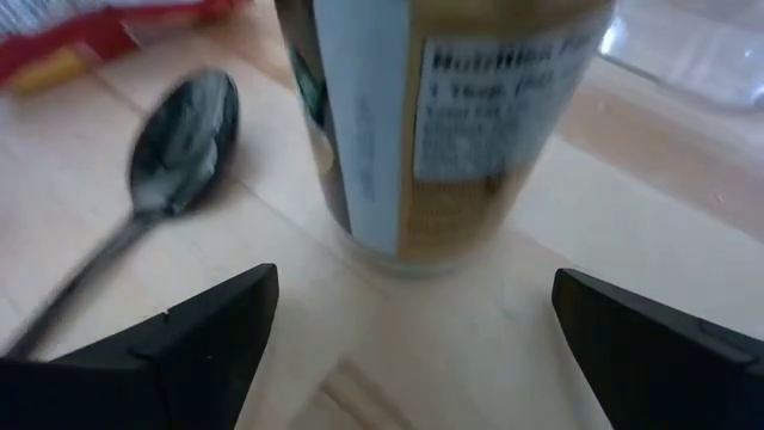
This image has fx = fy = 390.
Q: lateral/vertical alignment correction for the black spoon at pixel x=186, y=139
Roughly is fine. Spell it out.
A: eight centimetres to the left and three centimetres up
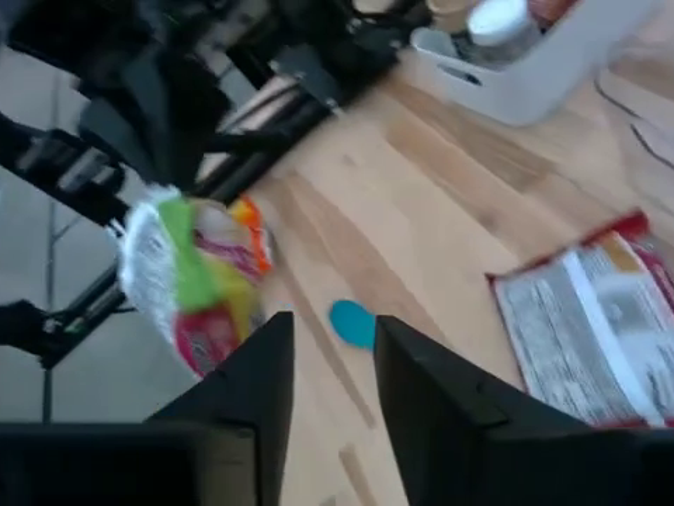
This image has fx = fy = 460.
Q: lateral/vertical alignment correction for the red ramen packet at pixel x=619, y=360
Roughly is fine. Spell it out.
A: nineteen centimetres to the right and ten centimetres down
